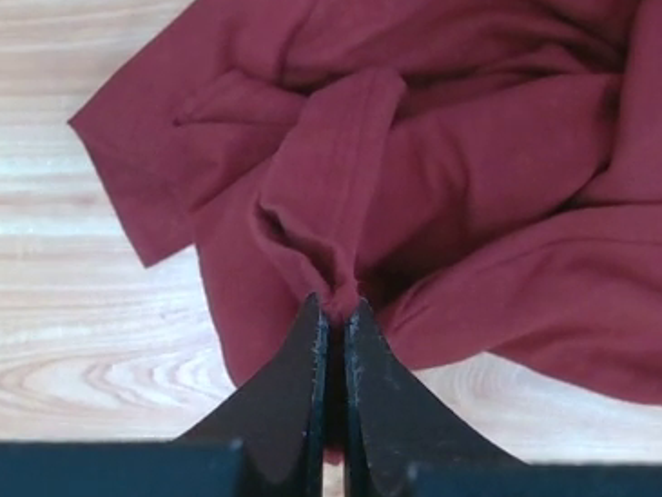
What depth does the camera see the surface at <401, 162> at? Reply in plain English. The surface at <401, 162> sits about 26.2 centimeters away.
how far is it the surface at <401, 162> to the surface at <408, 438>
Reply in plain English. Somewhere around 19.0 centimeters.
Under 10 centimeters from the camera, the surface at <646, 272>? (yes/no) no
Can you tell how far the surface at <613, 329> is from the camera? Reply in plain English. Approximately 27.7 centimeters.
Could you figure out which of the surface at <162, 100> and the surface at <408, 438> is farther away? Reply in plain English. The surface at <162, 100>.
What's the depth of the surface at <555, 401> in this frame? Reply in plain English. Around 32.3 centimeters.
